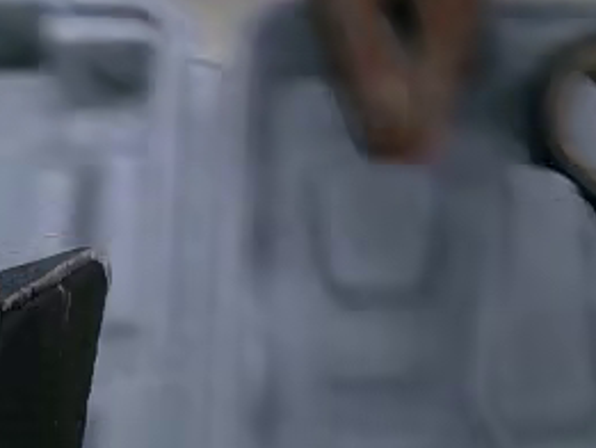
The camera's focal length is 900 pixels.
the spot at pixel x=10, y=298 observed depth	7.8 centimeters
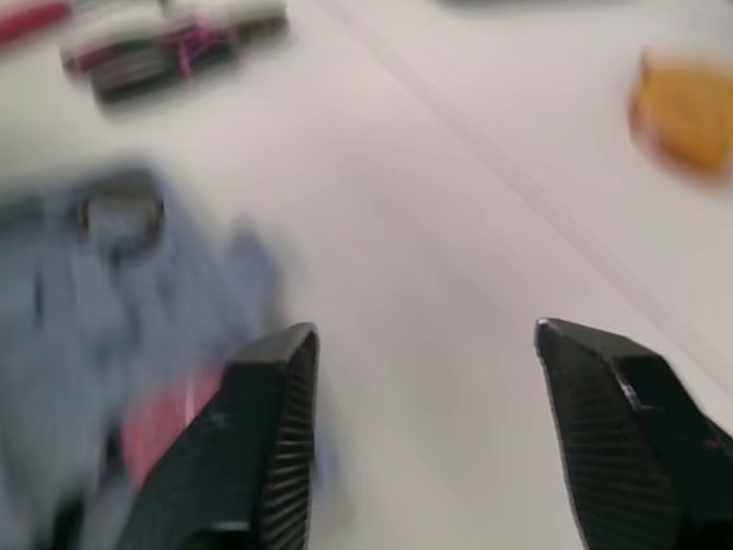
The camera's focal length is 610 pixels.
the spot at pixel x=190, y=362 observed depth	25.0 centimeters
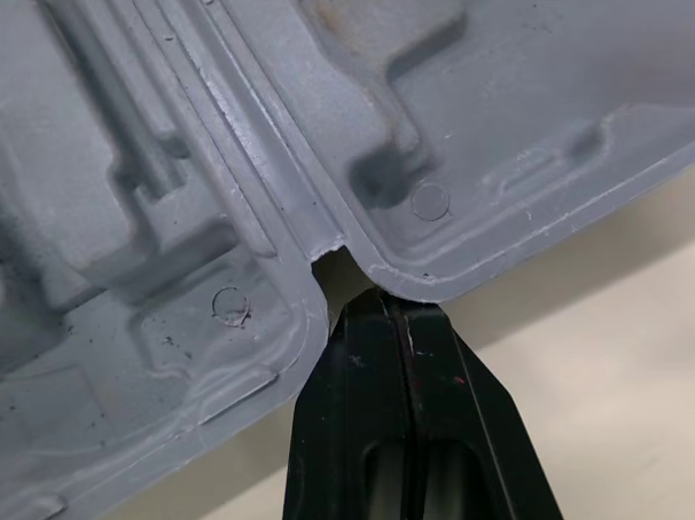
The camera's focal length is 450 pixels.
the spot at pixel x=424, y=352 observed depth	7.0 centimeters
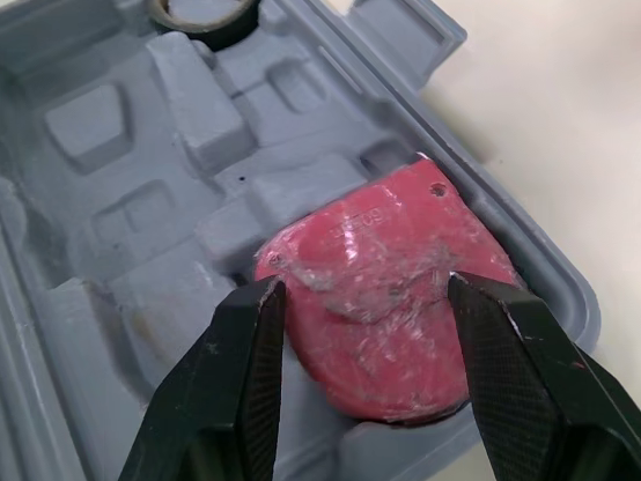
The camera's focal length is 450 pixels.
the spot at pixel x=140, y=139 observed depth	15.1 centimeters
